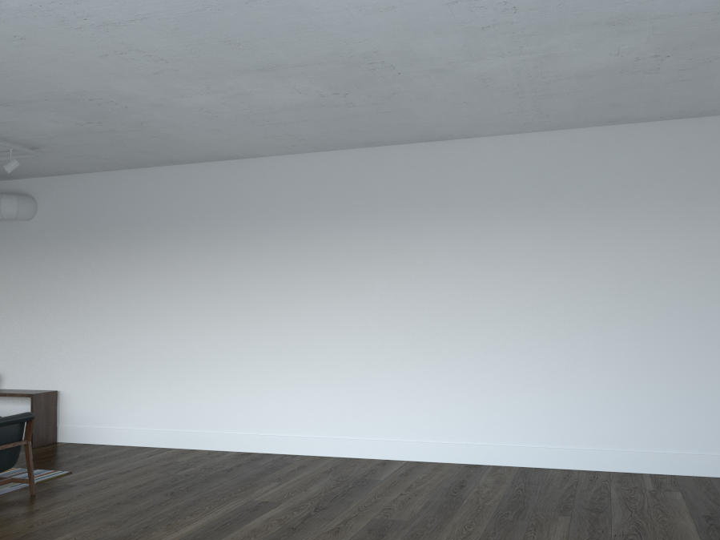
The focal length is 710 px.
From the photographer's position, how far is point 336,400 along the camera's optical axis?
24.3 feet

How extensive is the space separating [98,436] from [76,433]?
0.32 meters

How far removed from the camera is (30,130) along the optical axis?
6645mm

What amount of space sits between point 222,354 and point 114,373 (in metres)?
1.45

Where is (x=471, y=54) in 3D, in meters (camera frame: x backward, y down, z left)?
(-4.81, -1.46, -0.76)

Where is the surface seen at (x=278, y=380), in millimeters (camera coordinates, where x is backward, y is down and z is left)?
(-7651, 1194, 878)

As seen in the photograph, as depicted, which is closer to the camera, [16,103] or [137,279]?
[16,103]

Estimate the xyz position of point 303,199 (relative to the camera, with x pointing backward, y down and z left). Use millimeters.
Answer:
(-7669, -755, 603)

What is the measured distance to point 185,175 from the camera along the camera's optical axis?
817 cm

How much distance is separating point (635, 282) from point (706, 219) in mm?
831

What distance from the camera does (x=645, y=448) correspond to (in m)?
6.41

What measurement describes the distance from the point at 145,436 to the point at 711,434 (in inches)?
233

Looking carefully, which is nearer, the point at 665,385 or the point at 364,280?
the point at 665,385

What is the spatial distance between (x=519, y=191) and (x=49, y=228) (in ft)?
18.6

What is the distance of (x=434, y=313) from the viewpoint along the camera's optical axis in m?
7.13

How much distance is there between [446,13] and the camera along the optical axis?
163 inches

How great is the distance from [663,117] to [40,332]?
7370 mm

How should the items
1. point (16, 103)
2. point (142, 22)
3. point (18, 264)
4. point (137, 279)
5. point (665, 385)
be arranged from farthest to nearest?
1. point (18, 264)
2. point (137, 279)
3. point (665, 385)
4. point (16, 103)
5. point (142, 22)

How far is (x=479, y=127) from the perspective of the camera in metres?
6.71

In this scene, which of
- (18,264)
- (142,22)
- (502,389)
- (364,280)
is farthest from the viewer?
(18,264)

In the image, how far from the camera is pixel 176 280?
8141mm

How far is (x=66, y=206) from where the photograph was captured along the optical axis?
870 centimetres

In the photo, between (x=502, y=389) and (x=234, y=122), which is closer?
(x=234, y=122)
